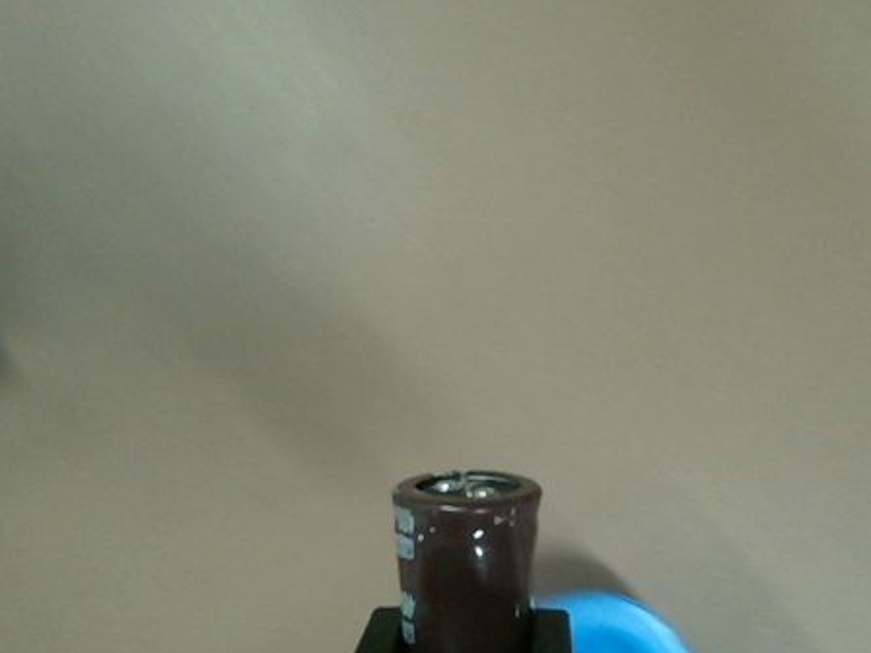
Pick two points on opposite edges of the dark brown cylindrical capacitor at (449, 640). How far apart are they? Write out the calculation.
Physical size ≈ 2.4 cm
Opposite edges: (405, 640), (529, 640)
Apparent size = 529 - 405 = 124 px
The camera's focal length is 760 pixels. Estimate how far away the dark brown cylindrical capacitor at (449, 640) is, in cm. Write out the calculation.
Depth = focal length · physical size / apparent size = 760 · 2.4 / 124 = 14.7 cm
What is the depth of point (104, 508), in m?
0.304
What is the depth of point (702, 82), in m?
0.312
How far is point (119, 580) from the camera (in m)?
0.304
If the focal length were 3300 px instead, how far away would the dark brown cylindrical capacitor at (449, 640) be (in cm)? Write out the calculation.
Depth = focal length · physical size / apparent size = 3300 · 2.4 / 124 = 63.9 cm
